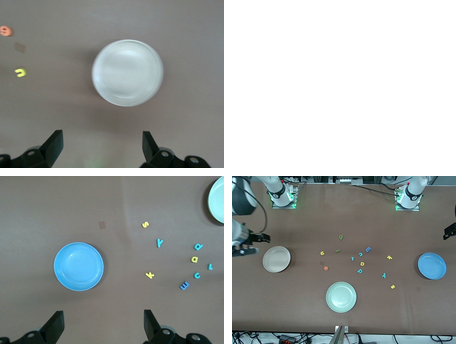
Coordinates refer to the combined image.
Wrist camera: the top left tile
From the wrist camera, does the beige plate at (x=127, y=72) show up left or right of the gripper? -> right
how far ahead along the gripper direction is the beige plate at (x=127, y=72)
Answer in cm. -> 25.0
